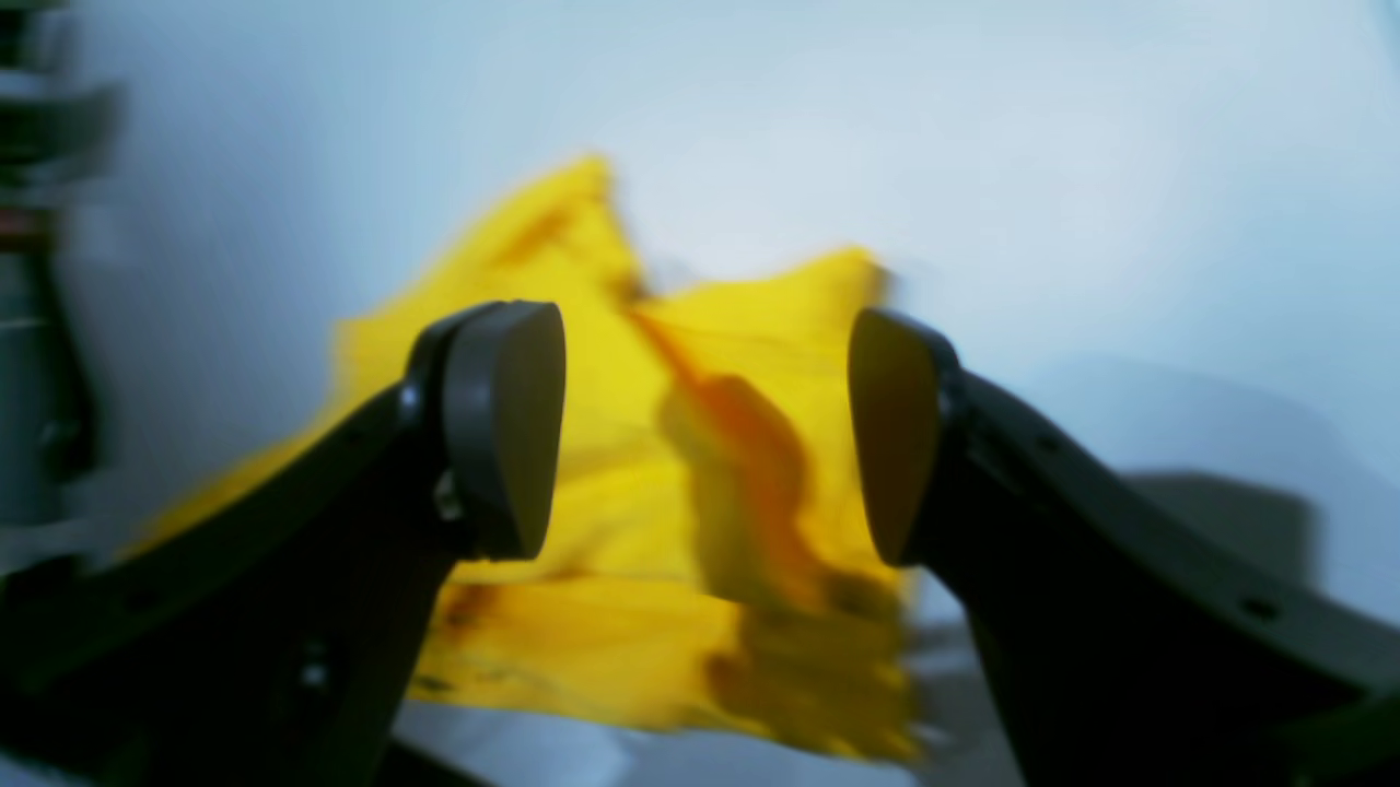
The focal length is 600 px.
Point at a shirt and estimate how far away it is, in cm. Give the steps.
Position in the image: (614, 612)
Endpoints: (527, 709), (601, 160)
Apparent span = √((601 - 527)² + (709 - 160)²) = 554 px
Real span ≈ 23.5 cm
Distance from the camera = focal length · real span / apparent span = 600 · 23.5 / 554 = 25.5 cm
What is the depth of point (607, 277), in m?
0.216
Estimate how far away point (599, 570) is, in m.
0.231
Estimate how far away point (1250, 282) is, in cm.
12.1
